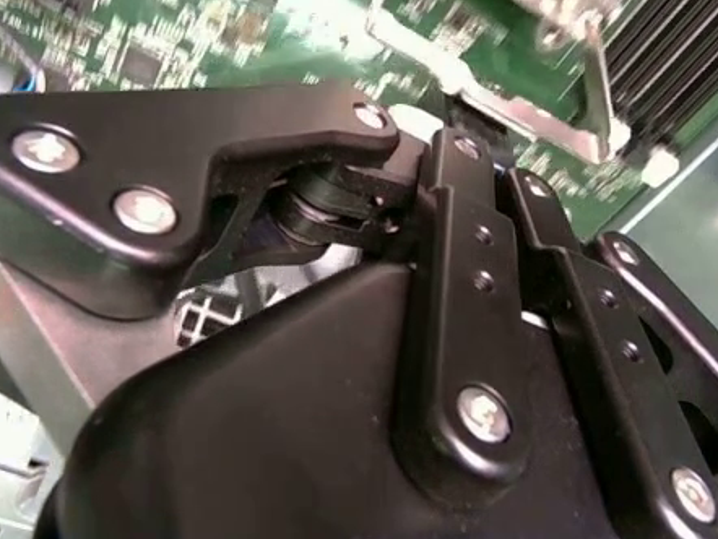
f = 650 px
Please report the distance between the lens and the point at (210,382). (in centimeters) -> Close to 6.6 cm.
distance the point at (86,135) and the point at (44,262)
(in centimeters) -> Roughly 1.7 cm.
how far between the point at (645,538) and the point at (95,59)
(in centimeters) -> 19.7 cm
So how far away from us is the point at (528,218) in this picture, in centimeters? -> Somewhere near 11.8 cm.
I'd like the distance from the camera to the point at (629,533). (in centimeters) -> I'd estimate 7.1 cm.
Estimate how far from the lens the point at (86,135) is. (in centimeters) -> It's roughly 8.0 cm from the lens.
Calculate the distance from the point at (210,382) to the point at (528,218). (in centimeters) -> roughly 7.3 cm
